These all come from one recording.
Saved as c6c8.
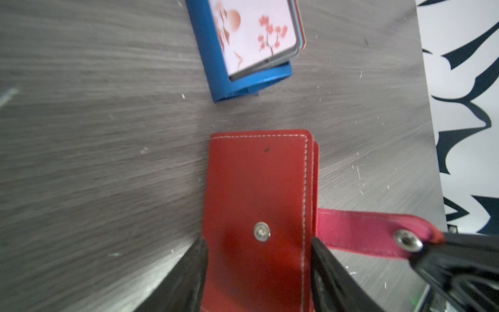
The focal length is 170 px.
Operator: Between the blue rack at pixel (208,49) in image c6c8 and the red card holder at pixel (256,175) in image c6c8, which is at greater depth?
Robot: The blue rack is the farther one.
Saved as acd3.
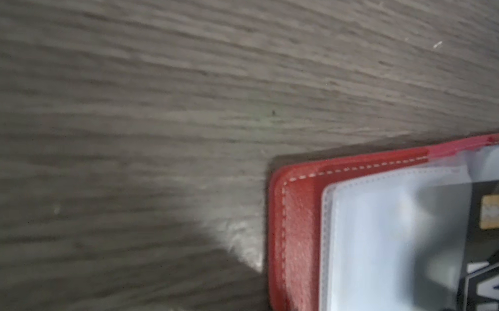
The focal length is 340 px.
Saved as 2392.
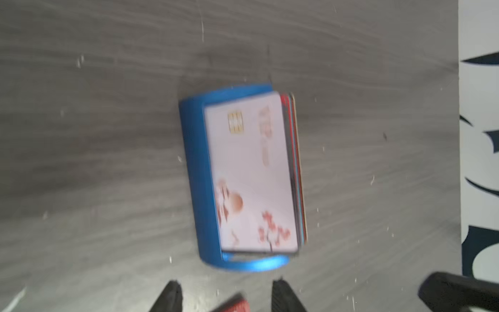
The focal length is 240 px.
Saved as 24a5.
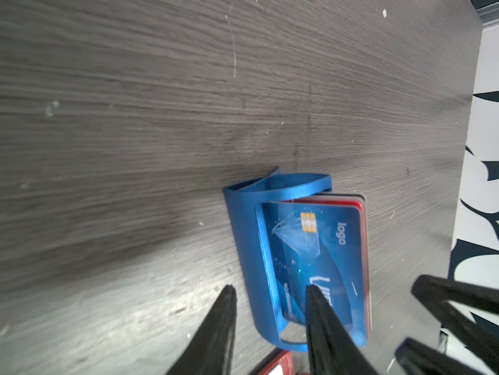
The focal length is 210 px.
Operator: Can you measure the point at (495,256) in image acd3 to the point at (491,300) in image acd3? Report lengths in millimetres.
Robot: Around 16 millimetres, point to point.
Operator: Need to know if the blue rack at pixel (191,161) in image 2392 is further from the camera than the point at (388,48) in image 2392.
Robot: no
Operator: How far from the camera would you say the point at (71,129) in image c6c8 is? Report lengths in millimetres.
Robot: 91 millimetres, roughly.
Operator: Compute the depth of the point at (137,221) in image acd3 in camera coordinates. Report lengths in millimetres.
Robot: 73 millimetres or so.
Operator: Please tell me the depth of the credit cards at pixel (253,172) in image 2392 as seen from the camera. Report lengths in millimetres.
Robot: Maybe 144 millimetres.
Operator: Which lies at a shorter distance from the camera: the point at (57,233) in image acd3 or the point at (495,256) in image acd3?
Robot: Pretty sure it's the point at (57,233) in image acd3.
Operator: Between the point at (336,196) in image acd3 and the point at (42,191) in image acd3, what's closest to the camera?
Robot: The point at (42,191) in image acd3 is nearer.
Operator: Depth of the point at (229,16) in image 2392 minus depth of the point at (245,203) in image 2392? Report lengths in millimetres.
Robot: The point at (229,16) in image 2392 is 39 millimetres farther back.
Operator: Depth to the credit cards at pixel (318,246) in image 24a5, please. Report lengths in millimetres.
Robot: I'd estimate 111 millimetres.
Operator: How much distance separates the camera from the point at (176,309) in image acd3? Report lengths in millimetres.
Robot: 82 millimetres from the camera.
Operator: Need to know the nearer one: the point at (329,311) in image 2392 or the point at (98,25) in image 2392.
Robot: the point at (98,25) in image 2392
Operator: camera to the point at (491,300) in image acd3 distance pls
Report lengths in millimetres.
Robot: About 114 millimetres.
